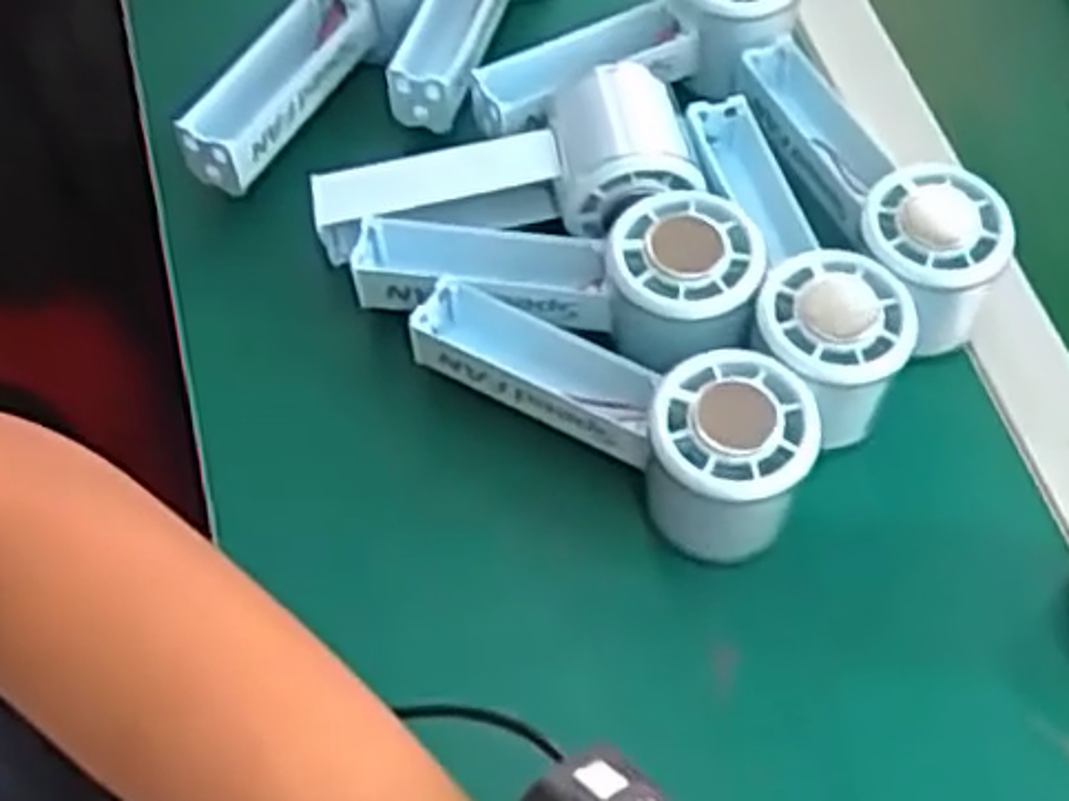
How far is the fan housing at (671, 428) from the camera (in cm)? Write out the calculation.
Opposite edges: (441, 283), (781, 531)
Actual size ~ 15.3 cm
Apparent size = sqrt((781 - 441)**2 + (531 - 283)**2) = 421 px
Focal length ~ 1320 px
Depth = focal length * actual size / apparent size = 1320 * 15.3 / 421 = 48.0 cm
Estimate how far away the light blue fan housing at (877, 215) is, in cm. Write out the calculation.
Opposite edges: (763, 45), (966, 343)
Actual size ~ 14.9 cm
Apparent size = sqrt((966 - 763)**2 + (343 - 45)**2) = 361 px
Depth = focal length * actual size / apparent size = 1320 * 14.9 / 361 = 54.5 cm
